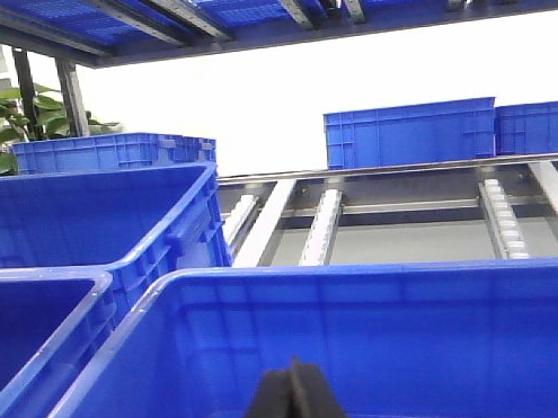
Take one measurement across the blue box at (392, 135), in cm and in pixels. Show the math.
True span ≈ 41.4 cm
Edge pixels: (327, 142), (492, 126)
Span in the image = √((492 - 327)² + (142 - 126)²) = 166 px
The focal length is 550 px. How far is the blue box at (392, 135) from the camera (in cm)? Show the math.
Distance = focal length · true span / span in the image = 550 · 41.4 / 166 = 137.2 cm
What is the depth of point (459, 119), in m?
1.407
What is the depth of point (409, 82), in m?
2.006
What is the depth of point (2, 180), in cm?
87.2
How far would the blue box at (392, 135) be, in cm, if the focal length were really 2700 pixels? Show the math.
Distance = focal length · true span / span in the image = 2700 · 41.4 / 166 = 673.4 cm
